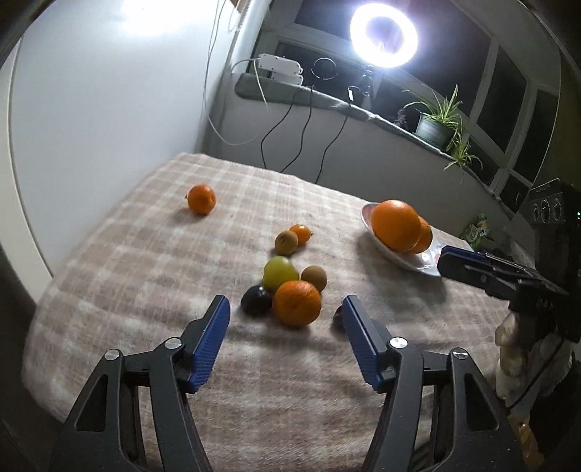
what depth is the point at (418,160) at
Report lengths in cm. 66.6 cm
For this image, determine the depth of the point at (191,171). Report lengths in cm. 34.6 cm
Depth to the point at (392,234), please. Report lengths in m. 0.257 m
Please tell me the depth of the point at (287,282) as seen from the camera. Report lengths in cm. 18.3 cm
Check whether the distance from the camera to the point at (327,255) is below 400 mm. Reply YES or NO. YES
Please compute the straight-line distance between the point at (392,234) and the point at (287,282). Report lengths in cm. 15.7 cm
